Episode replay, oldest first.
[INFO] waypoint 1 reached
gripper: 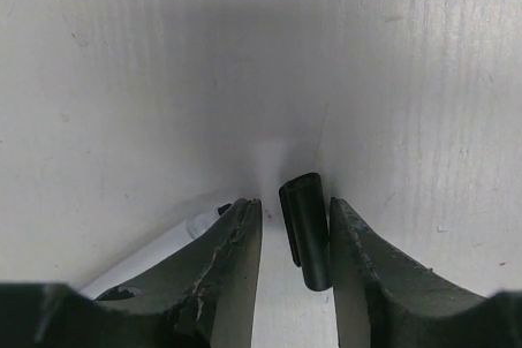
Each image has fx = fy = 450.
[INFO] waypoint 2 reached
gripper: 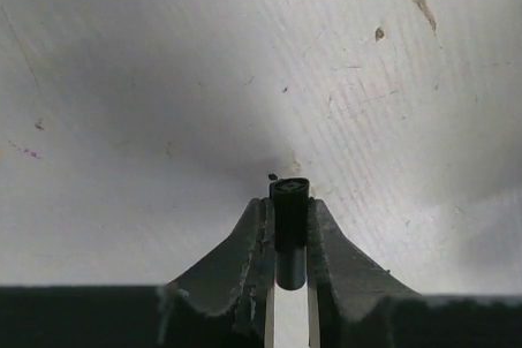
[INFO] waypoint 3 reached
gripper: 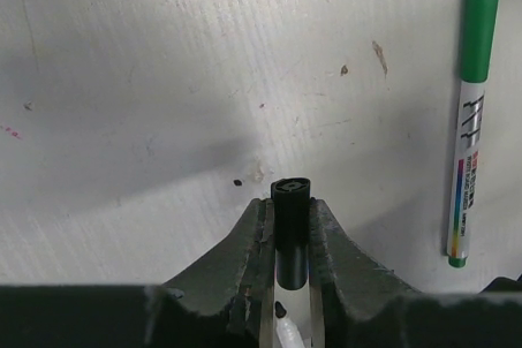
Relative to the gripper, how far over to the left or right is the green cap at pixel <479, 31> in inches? right 3 inches
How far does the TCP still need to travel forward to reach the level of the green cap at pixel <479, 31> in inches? 3 inches
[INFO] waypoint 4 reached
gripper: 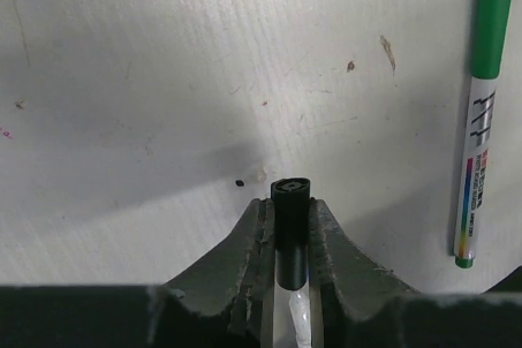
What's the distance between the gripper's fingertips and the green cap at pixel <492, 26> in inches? 4 inches
